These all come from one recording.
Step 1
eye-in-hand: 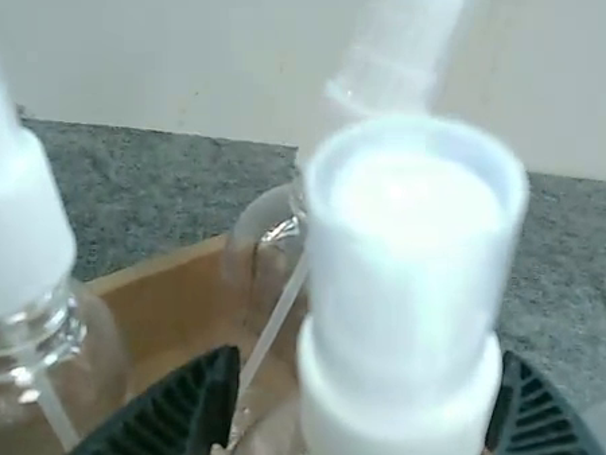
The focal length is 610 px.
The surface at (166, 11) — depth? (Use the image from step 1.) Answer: Roughly 268 mm.
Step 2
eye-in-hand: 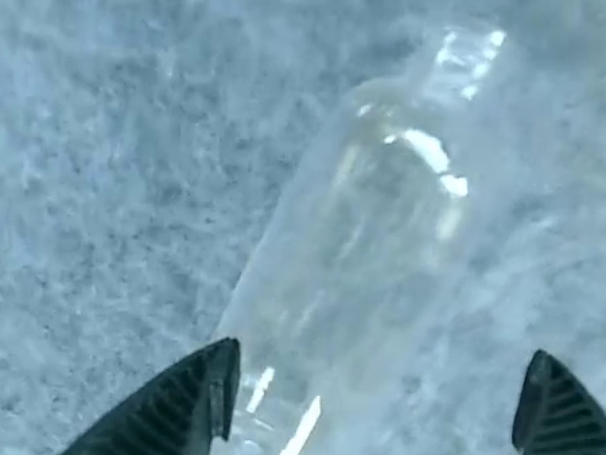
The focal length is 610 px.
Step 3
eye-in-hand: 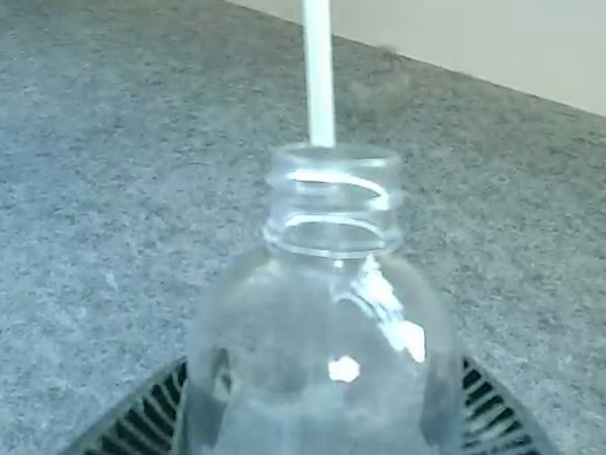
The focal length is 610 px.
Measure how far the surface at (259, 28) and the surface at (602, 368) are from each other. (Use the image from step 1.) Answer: Around 209 mm.
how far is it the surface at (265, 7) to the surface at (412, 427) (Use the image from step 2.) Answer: Approximately 111 mm.
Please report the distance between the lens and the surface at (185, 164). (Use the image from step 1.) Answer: Roughly 288 mm from the viewpoint.
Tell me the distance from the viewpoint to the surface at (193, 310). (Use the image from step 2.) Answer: The depth is 153 mm.
